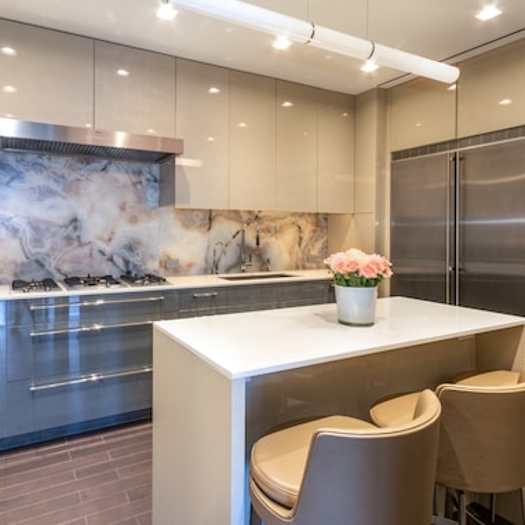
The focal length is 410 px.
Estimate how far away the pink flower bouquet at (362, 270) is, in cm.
179.7
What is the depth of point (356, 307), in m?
1.807
